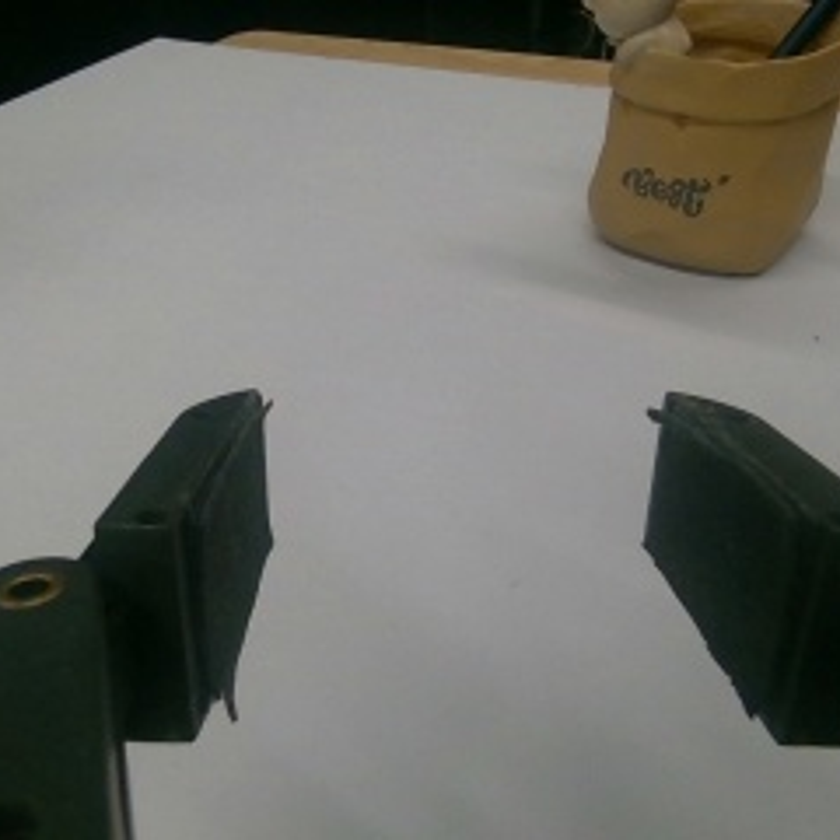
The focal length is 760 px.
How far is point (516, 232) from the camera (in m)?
0.33
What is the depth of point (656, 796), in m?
0.15
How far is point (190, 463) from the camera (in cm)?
8.1
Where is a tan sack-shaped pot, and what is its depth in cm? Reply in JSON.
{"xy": [708, 183], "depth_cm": 25.9}
